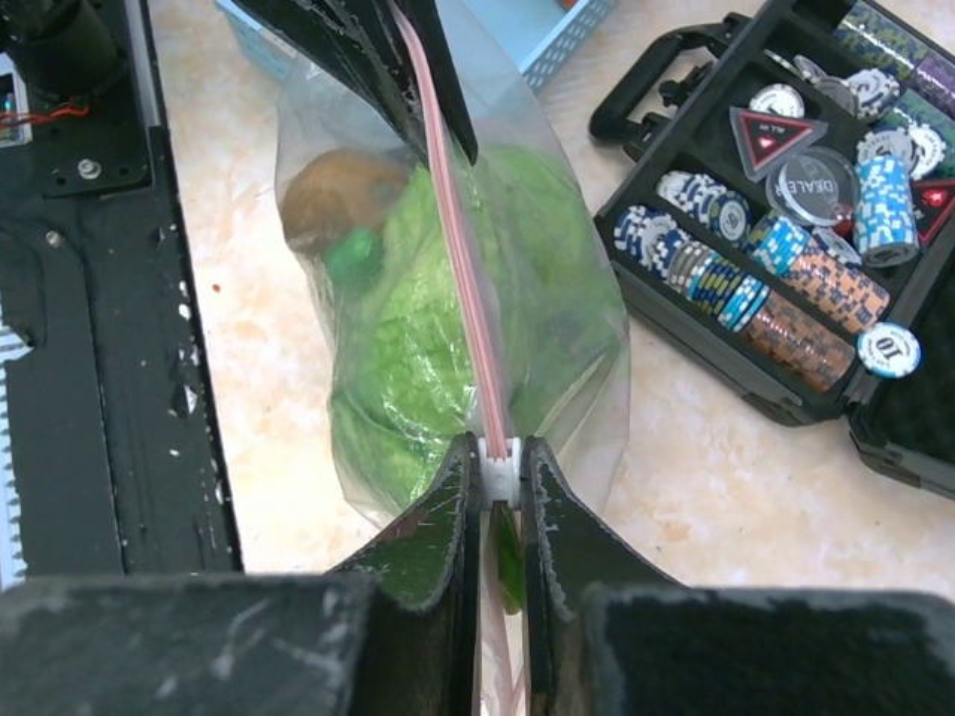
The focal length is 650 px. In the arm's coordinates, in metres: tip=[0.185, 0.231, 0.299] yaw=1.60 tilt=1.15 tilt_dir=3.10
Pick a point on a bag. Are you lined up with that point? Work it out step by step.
Bag: pixel (421, 391)
Where the gripper would land if it went straight down: (449, 510)
Offset right in the image ≈ -0.021 m
Offset up in the image ≈ 0.015 m
Image right, in the arm's axes = (cos(yaw), sin(yaw)) = (cos(1.60), sin(1.60)) = (-0.029, 1.000)
Image up, in the arm's axes = (-sin(yaw), cos(yaw)) = (-1.000, -0.029)
Move = offset right · image right + offset up · image up = -0.021 · (-0.029, 1.000) + 0.015 · (-1.000, -0.029) = (-0.014, -0.021) m
Goal = tip + move = (0.185, 0.231) + (-0.014, -0.021) = (0.171, 0.210) m
Length of the move = √((-0.014)² + (-0.021)²) = 0.025 m
Lined up (within 0.02 m)? 0.025 ≥ 0.02, so no
